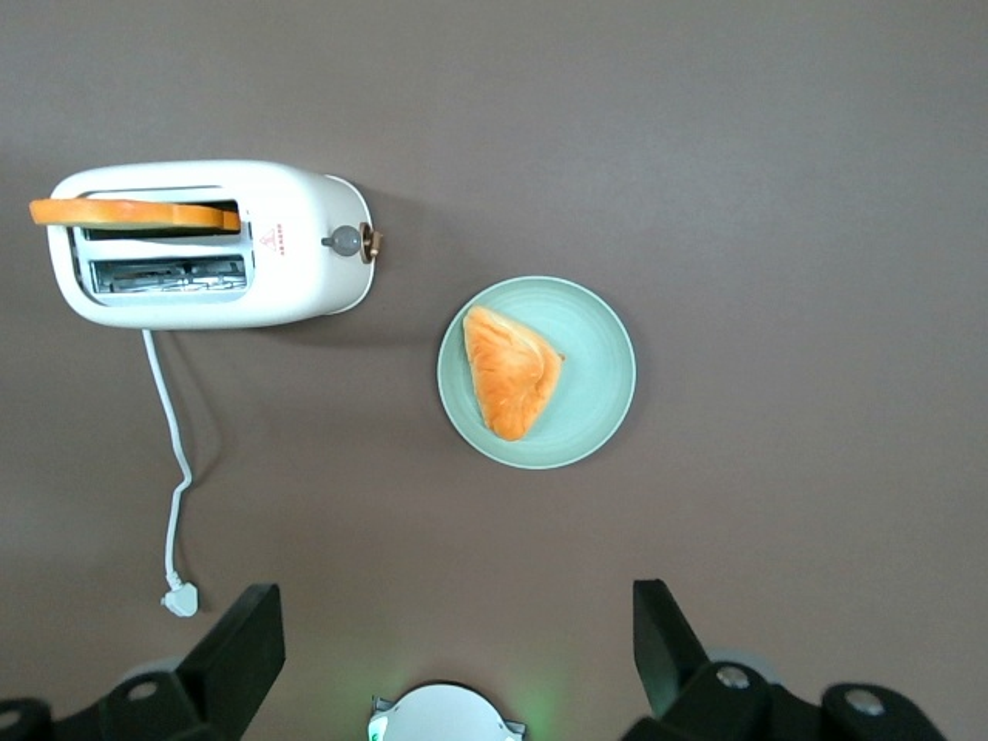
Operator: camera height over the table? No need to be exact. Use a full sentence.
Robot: The camera is 0.61 meters above the table.
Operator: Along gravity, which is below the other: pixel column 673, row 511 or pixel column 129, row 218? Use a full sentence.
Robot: Of pixel column 673, row 511 and pixel column 129, row 218, pixel column 673, row 511 is lower.
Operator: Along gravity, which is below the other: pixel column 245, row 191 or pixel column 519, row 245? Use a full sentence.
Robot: The one that's lower is pixel column 519, row 245.
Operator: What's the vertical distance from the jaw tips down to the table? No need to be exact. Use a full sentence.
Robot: The fingertips are 0.47 meters off the table.
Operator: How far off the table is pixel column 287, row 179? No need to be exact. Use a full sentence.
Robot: Pixel column 287, row 179 is 0.15 meters above the table.
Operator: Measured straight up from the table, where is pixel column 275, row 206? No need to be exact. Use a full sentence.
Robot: Measured up from the table, pixel column 275, row 206 is at 0.16 meters.
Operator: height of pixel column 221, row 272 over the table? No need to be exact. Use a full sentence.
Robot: Relative to the table, the height of pixel column 221, row 272 is 0.15 meters.
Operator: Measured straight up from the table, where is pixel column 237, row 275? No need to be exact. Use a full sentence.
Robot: Pixel column 237, row 275 is 0.15 meters above the table.
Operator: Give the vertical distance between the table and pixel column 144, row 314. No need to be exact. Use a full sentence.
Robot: Pixel column 144, row 314 is 0.16 meters above the table.
